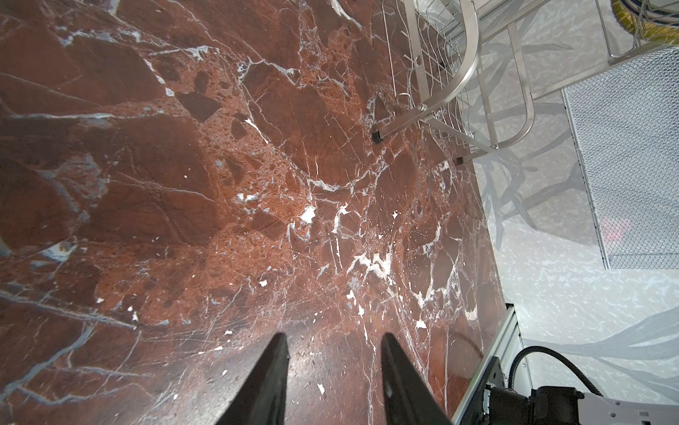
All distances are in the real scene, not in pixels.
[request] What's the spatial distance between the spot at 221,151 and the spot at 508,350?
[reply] ~73.8 centimeters.
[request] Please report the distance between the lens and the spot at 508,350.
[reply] ~58.3 centimeters.
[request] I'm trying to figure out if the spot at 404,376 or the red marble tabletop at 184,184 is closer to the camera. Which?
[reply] The spot at 404,376.
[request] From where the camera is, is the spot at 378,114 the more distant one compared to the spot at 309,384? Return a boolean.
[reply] True
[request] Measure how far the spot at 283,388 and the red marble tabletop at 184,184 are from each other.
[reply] ~15.4 centimeters.
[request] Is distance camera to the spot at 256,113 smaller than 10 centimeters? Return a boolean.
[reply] False
